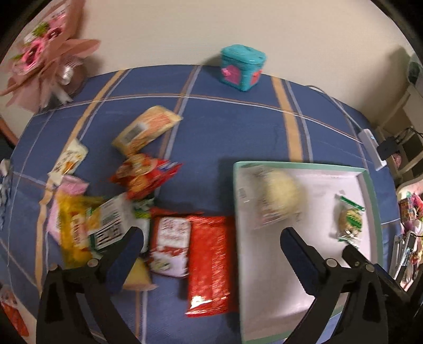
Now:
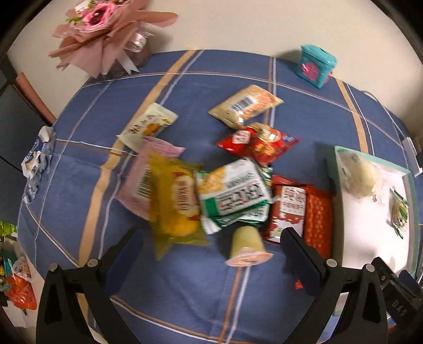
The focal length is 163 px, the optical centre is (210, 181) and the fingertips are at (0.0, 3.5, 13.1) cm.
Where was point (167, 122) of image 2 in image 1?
[80, 158]
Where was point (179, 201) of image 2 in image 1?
[74, 236]
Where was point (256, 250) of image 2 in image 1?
[138, 280]
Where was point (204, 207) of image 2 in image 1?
[90, 241]
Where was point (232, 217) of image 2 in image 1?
[106, 250]
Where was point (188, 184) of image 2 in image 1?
[79, 221]
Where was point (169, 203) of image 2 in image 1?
[70, 238]
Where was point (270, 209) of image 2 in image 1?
[149, 242]
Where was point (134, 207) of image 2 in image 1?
[58, 238]
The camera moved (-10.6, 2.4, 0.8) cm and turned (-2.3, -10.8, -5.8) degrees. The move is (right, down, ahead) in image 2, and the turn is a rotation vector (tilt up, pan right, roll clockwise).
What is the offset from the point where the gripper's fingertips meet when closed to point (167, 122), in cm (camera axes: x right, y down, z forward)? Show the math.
Same point in image 1: (80, 158)
Lens distortion: too large to triangulate
Depth ≈ 23.6 cm
Right of the camera ≈ -6.7 cm
Down from the camera ≈ -9.3 cm
Offset = (right, down, depth) - fingertips = (-6.7, -9.3, 23.6) - (0.0, 3.5, 13.1) = (-6.7, -12.8, 10.5) cm
Between the fingers? no
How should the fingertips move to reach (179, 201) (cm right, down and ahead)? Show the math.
Same point in image 1: (74, 236)
Lens distortion: too large to triangulate
Depth ≈ 15.3 cm
Right of the camera = (x - centre x) * depth / focal length = (179 - 210) * 15.3 / 163 = -2.9 cm
Down from the camera = (y - centre y) * depth / focal length = (201 - 181) * 15.3 / 163 = 1.9 cm
Offset = (right, down, depth) - fingertips = (-2.9, 1.9, 15.3) - (0.0, 3.5, 13.1) = (-2.9, -1.6, 2.2) cm
Between the fingers? no
